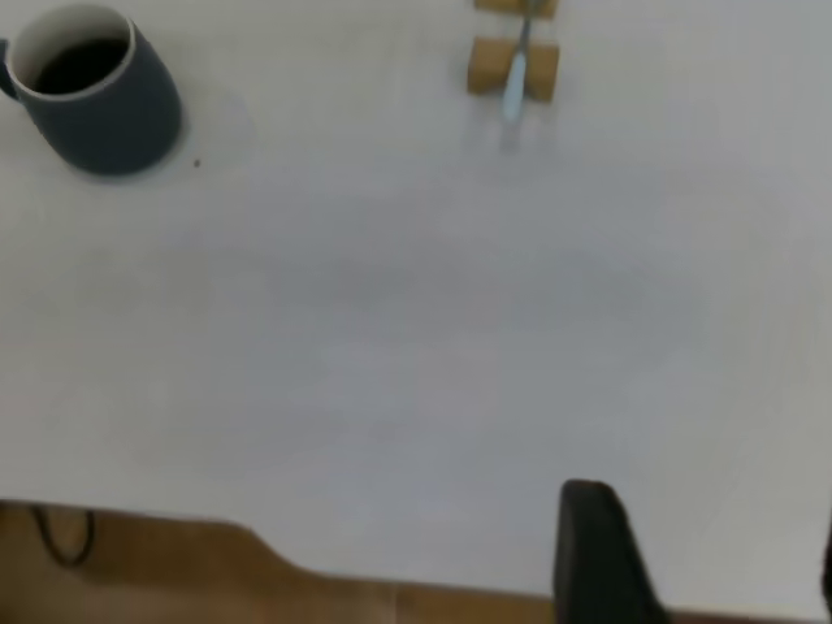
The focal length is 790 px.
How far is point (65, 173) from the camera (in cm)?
55.2
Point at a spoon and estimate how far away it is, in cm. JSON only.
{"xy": [515, 82], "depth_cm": 54.1}
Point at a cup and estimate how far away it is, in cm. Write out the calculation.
Location: (111, 111)
Edge pixels: (42, 134), (147, 41)
Size in the image = √((147 − 42)² + (134 − 41)²) = 140 px
Physical size ≈ 9.0 cm
Distance = focal length × physical size ÷ size in the image = 790 × 9.0 ÷ 140 = 50.8 cm
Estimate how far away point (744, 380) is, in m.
0.48
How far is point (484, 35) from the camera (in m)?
0.59
